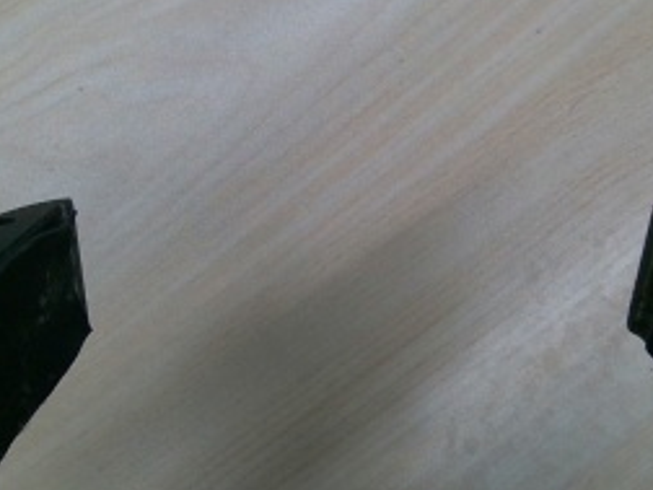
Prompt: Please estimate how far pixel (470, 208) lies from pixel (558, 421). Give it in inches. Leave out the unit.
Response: 2.2

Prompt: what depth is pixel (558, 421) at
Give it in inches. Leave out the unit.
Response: 5.5

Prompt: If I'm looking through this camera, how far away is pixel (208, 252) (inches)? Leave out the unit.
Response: 5.4

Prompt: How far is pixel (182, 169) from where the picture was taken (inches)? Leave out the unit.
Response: 5.5

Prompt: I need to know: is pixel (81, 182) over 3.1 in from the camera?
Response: Yes.

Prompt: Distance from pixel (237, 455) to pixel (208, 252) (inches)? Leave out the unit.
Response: 1.9

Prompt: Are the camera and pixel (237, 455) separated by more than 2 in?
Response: Yes.

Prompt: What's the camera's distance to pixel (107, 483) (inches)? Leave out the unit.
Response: 5.2

